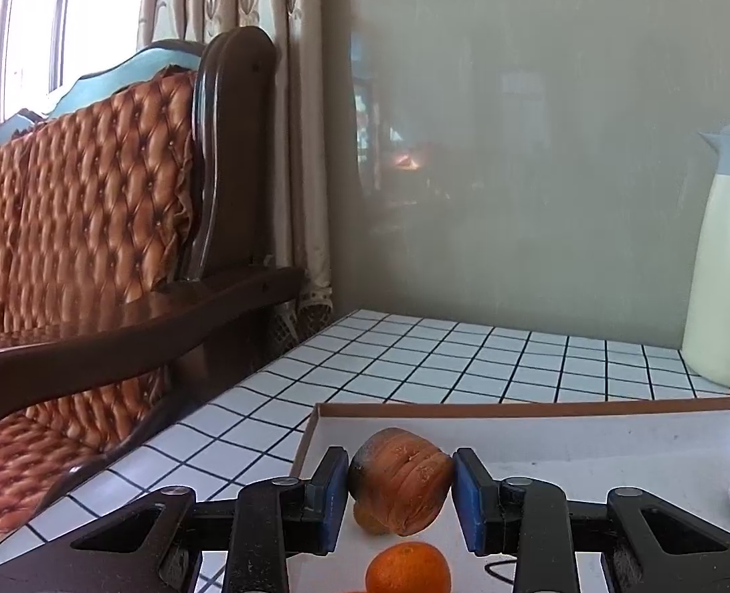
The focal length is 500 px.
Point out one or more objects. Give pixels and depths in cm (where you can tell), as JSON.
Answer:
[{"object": "tangerine", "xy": [409, 570], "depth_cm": 19.6}, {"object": "small tan fruit", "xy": [370, 518]}, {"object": "brown-orange ridged fruit", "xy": [402, 496], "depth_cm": 12.5}, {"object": "wooden sofa", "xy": [67, 252], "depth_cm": 67.3}, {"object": "white-lined cardboard tray", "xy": [536, 409], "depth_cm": 31.6}]

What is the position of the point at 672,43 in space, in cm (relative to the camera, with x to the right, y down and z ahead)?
(36.9, -32.5, 47.7)

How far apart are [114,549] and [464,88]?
0.646m

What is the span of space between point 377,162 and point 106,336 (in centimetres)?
43.7

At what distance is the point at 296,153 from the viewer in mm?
680

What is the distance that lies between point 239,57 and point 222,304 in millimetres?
322

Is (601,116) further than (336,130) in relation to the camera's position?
No

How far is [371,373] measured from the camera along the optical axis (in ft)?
1.616

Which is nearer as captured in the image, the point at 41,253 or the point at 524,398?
the point at 524,398

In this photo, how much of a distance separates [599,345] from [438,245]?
25.2 centimetres

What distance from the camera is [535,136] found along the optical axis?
585 millimetres

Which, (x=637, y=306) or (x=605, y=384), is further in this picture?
(x=637, y=306)

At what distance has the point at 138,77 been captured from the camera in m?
0.678

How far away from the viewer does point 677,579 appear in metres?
0.054

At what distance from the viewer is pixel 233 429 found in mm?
384

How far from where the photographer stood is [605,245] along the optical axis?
0.575 metres

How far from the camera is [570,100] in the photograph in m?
0.555

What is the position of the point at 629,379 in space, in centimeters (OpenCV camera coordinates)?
(26.5, 8.1, 45.0)
